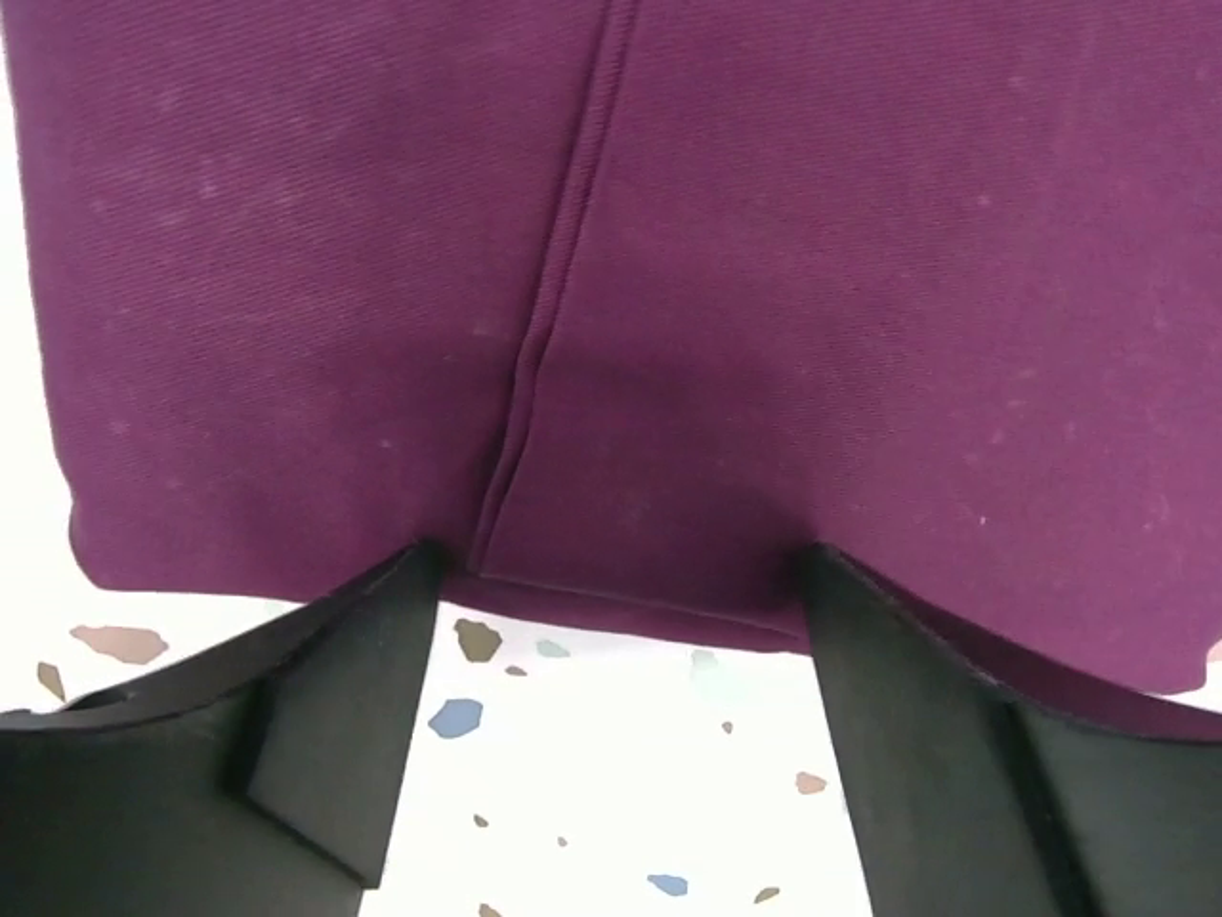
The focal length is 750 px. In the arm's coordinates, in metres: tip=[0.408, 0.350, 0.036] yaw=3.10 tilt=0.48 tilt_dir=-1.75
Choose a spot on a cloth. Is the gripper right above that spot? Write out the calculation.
Cloth: pixel (802, 268)
Where the gripper would land: (619, 560)
Gap right in the image ≈ 0.028 m
Gap up in the image ≈ 0.058 m
Image right, in the arm's axes = (cos(yaw), sin(yaw)) = (cos(3.10), sin(3.10)) = (-0.999, 0.042)
Image up, in the arm's axes = (-sin(yaw), cos(yaw)) = (-0.042, -0.999)
Move = gap right · image right + gap up · image up = 0.028 · (-0.999, 0.042) + 0.058 · (-0.042, -0.999) = (-0.030, -0.057) m
New position = tip + move = (0.408, 0.350) + (-0.030, -0.057) = (0.378, 0.293) m
Length of the move = √((-0.030)² + (-0.057)²) = 0.064 m
Lined up (within 0.02 m)? 0.064 ≥ 0.02, so no
